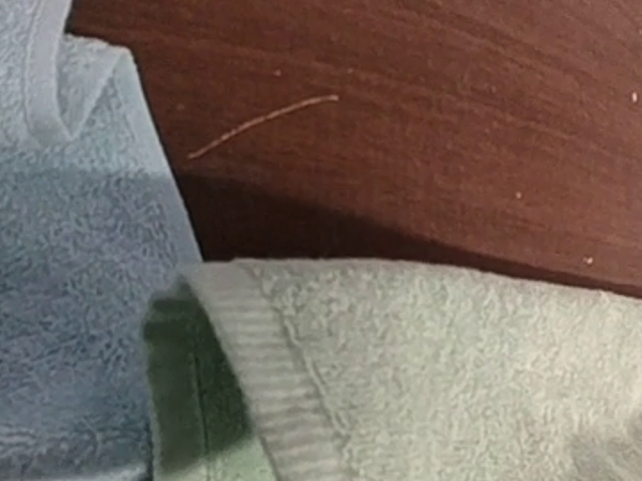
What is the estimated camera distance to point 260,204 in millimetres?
173

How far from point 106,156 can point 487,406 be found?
0.136 meters

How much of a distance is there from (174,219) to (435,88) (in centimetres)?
11.2

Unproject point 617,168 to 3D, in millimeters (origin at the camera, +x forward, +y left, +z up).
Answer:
(279, -149, 39)

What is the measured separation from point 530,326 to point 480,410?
39mm

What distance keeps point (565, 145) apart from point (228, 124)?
0.527 feet

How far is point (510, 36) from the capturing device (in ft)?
0.803

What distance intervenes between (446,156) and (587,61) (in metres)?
0.125

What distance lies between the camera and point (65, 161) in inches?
5.58

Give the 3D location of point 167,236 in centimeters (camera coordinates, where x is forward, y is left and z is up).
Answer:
(15.4, 4.0, 0.1)

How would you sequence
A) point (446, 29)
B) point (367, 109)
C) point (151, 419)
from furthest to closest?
1. point (446, 29)
2. point (367, 109)
3. point (151, 419)

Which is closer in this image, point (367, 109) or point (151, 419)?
point (151, 419)

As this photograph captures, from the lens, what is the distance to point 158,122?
0.160 meters

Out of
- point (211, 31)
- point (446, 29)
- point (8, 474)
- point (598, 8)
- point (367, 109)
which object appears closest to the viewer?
point (8, 474)

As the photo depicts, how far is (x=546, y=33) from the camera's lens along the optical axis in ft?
0.853

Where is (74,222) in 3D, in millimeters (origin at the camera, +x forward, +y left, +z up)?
(141, 61, 5)

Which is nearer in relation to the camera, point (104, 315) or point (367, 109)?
point (104, 315)

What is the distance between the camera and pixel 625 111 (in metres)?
0.290

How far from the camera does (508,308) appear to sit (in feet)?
0.642

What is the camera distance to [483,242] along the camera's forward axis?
219 mm

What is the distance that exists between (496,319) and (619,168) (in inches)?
5.66

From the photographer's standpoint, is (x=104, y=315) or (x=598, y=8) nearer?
(x=104, y=315)

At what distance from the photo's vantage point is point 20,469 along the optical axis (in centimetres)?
11.1
